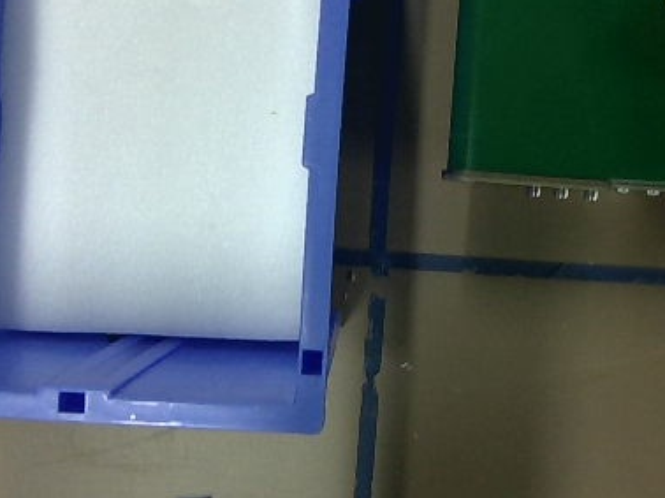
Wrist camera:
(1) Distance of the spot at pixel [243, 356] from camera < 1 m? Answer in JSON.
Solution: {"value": true}
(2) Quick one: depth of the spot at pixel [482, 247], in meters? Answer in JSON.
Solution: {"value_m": 0.460}
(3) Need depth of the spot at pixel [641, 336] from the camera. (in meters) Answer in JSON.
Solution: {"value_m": 0.458}
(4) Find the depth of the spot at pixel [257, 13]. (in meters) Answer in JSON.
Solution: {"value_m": 0.432}
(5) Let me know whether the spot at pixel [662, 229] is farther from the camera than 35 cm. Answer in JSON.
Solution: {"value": true}
